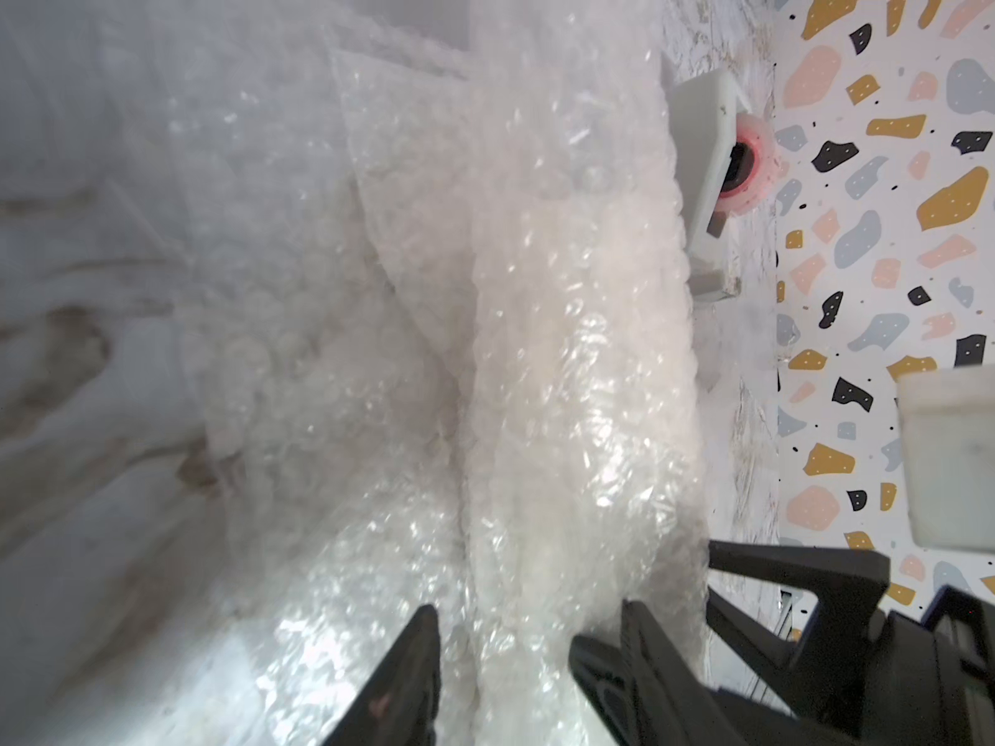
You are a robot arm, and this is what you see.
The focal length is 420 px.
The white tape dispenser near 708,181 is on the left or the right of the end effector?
That's right.
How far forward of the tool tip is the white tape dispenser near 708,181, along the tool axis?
The white tape dispenser near 708,181: 18.2 centimetres.
